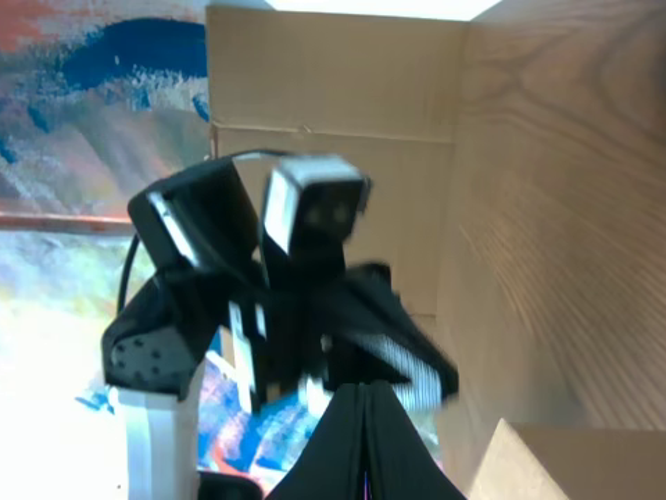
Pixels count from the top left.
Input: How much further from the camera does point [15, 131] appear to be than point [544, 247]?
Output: 53.2 cm
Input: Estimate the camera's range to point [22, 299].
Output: 109.0 cm
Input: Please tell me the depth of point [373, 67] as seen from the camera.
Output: 83.8 cm
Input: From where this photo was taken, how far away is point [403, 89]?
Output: 84.8 cm
